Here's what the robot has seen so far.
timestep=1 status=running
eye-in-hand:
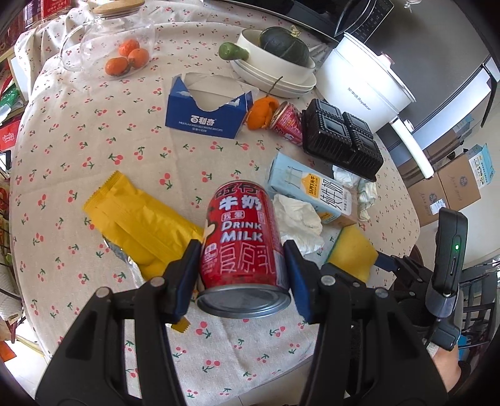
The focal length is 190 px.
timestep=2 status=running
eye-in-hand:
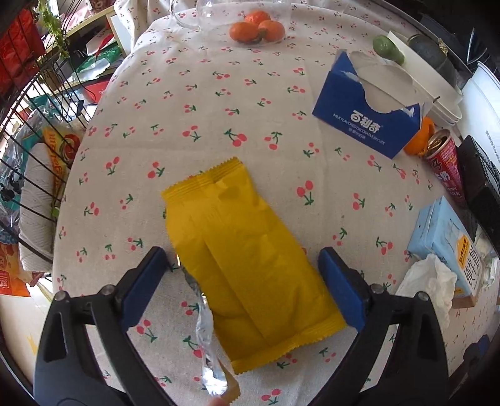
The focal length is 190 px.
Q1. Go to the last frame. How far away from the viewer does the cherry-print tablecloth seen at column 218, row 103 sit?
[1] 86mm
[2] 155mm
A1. [2] 155mm

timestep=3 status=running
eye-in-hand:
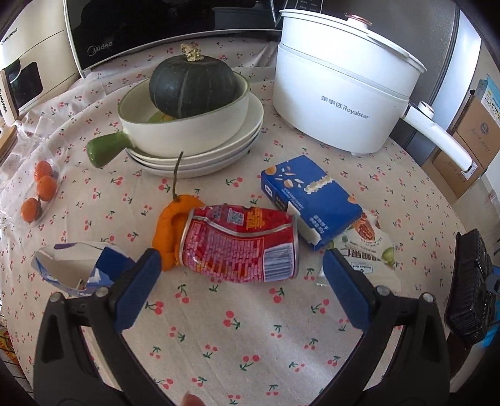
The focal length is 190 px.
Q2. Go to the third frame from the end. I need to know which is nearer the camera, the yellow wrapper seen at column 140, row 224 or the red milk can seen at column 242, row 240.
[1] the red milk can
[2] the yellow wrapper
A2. [1] the red milk can

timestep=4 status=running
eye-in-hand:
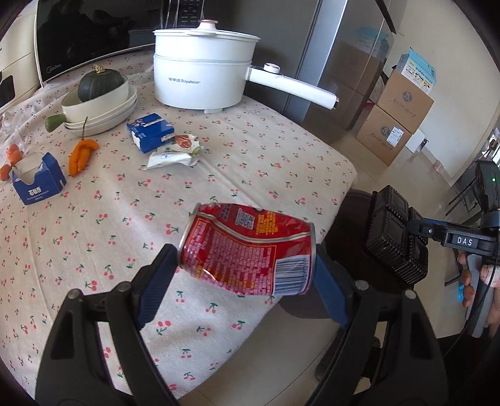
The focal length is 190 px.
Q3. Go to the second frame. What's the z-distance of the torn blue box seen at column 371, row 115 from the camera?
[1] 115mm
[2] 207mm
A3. [1] 115mm

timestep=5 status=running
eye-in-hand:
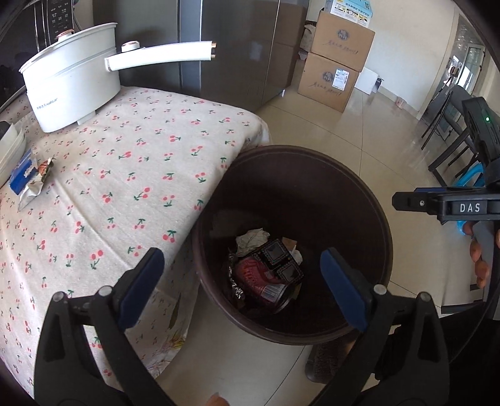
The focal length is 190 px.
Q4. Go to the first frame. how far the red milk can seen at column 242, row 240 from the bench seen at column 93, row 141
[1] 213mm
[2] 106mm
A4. [1] 213mm

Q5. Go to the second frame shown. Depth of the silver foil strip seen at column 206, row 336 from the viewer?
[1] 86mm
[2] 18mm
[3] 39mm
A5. [1] 86mm

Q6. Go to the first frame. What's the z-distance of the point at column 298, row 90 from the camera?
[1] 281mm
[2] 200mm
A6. [1] 281mm

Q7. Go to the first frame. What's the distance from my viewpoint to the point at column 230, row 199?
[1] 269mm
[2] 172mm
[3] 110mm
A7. [3] 110mm

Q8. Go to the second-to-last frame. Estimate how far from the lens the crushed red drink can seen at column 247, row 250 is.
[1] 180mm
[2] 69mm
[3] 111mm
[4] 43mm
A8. [3] 111mm

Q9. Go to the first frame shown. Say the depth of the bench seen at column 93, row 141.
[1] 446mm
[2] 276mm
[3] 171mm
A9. [3] 171mm

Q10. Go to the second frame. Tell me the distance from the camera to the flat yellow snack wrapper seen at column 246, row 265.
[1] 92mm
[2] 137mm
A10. [1] 92mm

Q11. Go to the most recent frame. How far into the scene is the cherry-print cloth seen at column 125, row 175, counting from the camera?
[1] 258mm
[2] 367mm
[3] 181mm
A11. [3] 181mm

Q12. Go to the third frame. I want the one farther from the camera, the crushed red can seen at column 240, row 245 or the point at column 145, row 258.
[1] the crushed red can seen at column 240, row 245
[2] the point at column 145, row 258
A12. [1] the crushed red can seen at column 240, row 245

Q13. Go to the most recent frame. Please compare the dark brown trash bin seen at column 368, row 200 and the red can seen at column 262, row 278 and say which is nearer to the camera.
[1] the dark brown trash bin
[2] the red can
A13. [1] the dark brown trash bin

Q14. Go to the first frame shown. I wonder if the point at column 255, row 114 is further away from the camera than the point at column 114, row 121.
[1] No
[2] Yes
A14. [2] Yes

